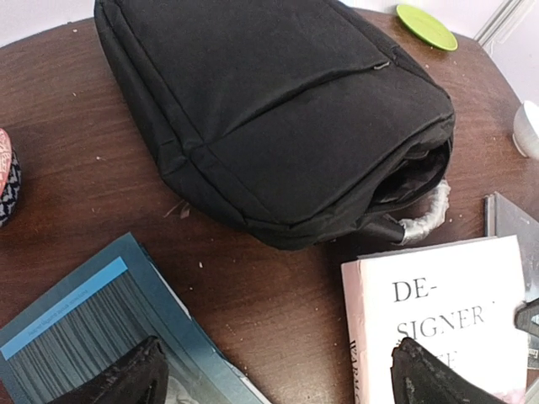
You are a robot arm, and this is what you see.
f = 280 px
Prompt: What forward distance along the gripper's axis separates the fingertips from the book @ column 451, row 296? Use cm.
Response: 8.2

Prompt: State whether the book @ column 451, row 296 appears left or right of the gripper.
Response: right

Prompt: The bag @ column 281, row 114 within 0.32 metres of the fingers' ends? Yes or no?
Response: Yes.

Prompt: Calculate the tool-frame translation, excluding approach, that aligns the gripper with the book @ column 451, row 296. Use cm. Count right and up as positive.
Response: [13.6, -5.3]

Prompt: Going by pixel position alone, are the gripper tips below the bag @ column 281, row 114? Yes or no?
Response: Yes.

